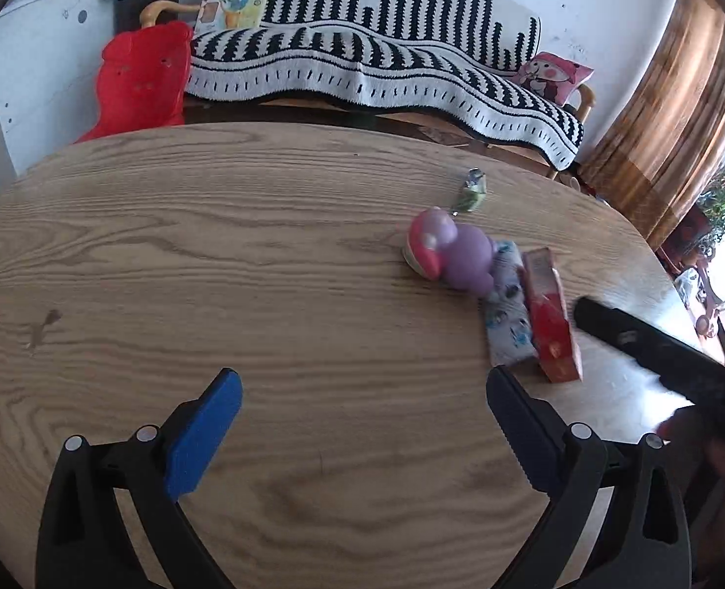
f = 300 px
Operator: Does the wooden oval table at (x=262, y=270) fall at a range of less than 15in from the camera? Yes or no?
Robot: Yes.
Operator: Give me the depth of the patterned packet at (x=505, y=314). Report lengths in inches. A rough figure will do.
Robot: Approximately 7in.
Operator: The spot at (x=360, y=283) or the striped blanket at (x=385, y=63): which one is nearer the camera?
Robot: The spot at (x=360, y=283).
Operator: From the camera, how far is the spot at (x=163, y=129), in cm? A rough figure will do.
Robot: Approximately 28cm.
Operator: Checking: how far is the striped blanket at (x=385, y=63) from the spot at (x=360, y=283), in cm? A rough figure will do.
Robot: Approximately 80cm.
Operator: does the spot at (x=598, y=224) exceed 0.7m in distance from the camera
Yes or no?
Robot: No.
